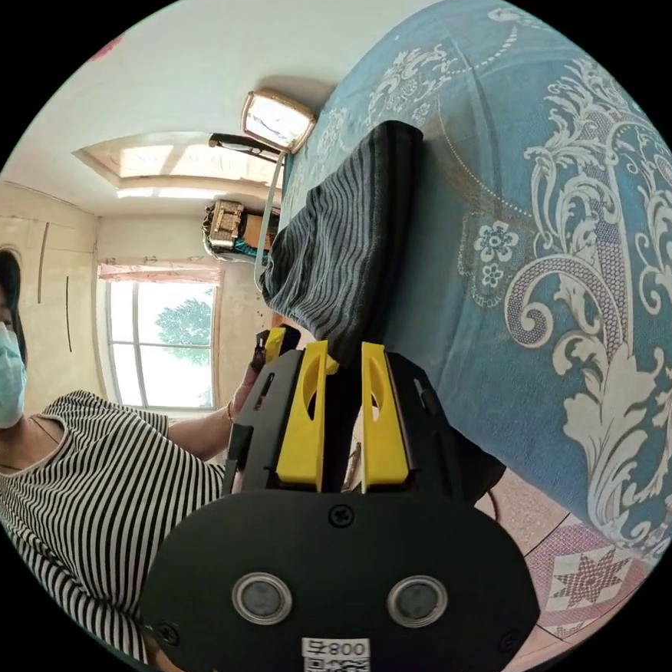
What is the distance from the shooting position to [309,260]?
45.9 cm

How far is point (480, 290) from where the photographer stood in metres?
0.149

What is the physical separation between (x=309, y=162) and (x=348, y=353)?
0.877 m

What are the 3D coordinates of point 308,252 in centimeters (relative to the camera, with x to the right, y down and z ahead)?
(-6.3, -18.8, 46.1)

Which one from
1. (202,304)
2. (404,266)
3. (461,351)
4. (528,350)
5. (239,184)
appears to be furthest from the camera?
(202,304)

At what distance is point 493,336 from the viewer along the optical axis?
0.135 meters

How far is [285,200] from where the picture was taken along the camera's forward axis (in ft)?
3.321

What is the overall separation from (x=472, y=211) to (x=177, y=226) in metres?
3.638

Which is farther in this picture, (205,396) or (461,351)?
(205,396)

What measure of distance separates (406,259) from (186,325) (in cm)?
375.0

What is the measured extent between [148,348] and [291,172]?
3.626 meters

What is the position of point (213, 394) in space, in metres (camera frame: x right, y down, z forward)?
(-2.161, 0.999, 3.335)

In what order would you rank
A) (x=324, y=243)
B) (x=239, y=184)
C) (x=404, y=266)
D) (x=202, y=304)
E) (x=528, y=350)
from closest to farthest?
1. (x=528, y=350)
2. (x=404, y=266)
3. (x=324, y=243)
4. (x=239, y=184)
5. (x=202, y=304)

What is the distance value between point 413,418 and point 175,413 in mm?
4597

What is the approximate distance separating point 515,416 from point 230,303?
11.464 ft

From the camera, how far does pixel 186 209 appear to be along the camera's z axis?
88.91 inches

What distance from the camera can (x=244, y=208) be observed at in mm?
2222

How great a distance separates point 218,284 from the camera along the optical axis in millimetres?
2893

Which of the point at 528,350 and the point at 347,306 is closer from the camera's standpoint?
the point at 528,350

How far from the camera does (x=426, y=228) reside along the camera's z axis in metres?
0.205

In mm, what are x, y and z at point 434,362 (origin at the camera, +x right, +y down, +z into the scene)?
(90, 23, 182)

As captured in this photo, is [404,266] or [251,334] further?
[251,334]

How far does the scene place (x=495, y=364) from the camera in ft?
0.427
